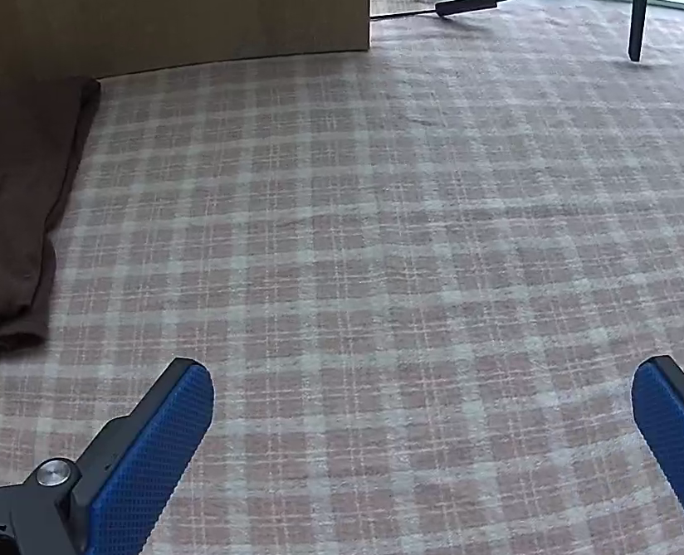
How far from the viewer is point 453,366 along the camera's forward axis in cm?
31.4

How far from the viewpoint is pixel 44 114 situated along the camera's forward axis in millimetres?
423

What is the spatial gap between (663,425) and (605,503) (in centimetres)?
22.3

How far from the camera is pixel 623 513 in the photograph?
255 mm

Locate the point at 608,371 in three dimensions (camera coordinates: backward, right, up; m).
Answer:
(-0.303, 0.174, -0.067)

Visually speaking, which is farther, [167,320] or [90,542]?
[167,320]

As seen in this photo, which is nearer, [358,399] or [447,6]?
[358,399]

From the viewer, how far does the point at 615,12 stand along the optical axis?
0.531 meters

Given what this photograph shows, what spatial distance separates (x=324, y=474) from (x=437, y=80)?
36.3cm

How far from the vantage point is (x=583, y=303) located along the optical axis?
330 mm

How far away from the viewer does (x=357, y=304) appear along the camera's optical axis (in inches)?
13.35

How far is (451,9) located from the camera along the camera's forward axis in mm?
507

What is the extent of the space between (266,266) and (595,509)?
0.269 metres

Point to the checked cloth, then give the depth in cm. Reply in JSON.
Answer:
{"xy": [398, 280], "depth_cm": 34.7}

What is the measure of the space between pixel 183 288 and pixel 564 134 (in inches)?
13.61

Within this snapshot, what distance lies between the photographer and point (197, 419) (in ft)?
0.363

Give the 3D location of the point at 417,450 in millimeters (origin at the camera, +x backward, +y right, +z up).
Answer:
(-288, 42, -103)

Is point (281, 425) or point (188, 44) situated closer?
point (281, 425)
